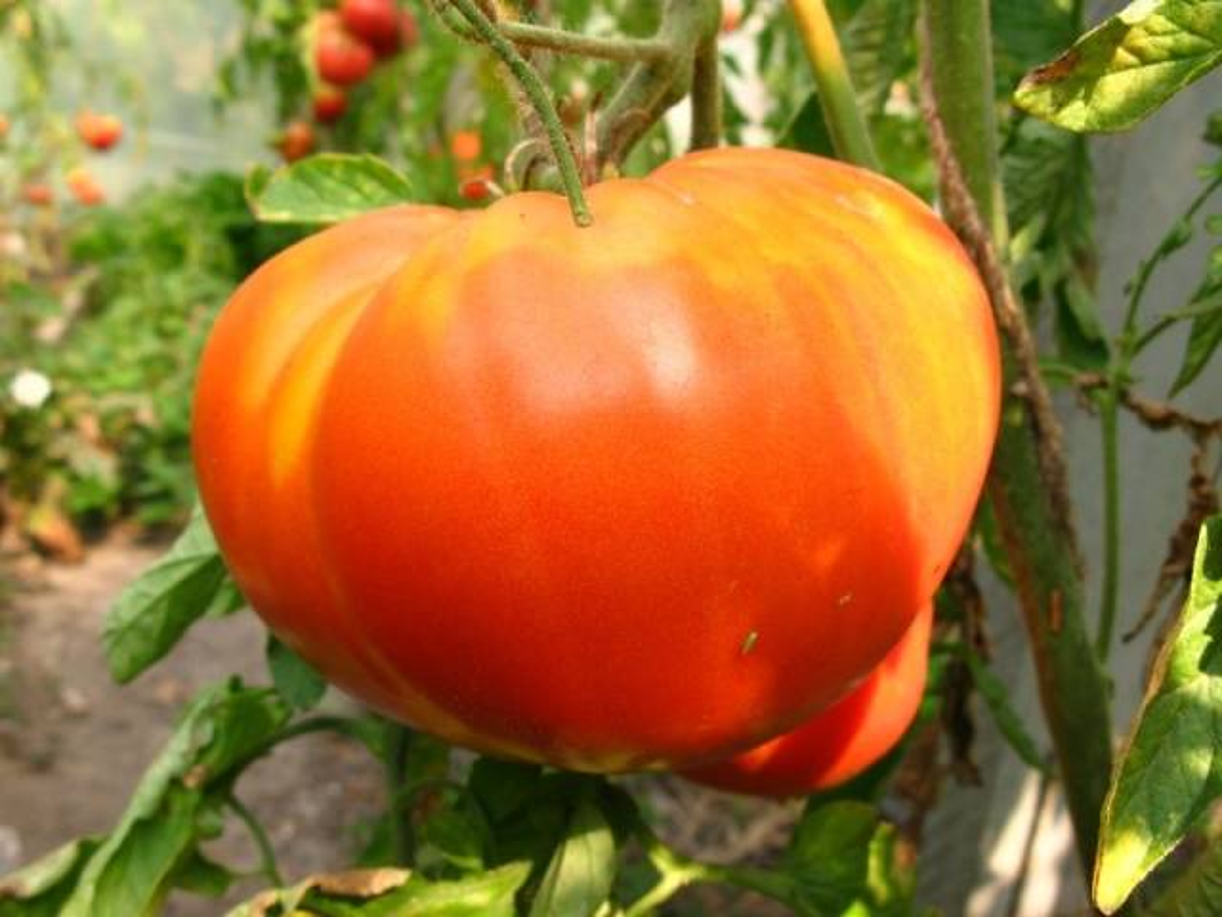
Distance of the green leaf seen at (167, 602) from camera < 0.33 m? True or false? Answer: false
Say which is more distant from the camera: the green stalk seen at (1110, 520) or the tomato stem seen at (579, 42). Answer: green stalk
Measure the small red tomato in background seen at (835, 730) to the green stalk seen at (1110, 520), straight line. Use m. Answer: 0.066
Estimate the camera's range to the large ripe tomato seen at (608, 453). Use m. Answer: 0.303
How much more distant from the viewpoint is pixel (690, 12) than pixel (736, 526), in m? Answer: 0.048
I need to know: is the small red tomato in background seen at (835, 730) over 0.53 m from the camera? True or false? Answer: false
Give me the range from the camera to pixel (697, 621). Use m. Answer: 0.309
